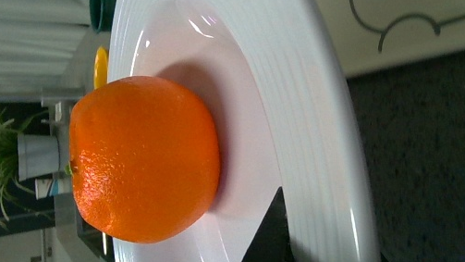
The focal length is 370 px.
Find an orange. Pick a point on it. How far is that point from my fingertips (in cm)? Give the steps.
Where the fingertips would meet: pixel (292, 197), depth ≈ 10.0 cm
Orange: pixel (144, 147), depth ≈ 13.8 cm
Ahead = object depth - fingertip depth = 13.8 - 10.0 = 3.8 cm
Right of the fingertips ≈ -5.2 cm
Down from the fingertips ≈ -1.0 cm
Distance = sqrt(ahead^2 + right^2 + down^2) = sqrt(3.8^2 + (-5.2)^2 + (-1.0)^2) = 6.5 cm
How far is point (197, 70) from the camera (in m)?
0.167
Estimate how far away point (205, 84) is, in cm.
16.4
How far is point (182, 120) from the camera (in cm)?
14.8
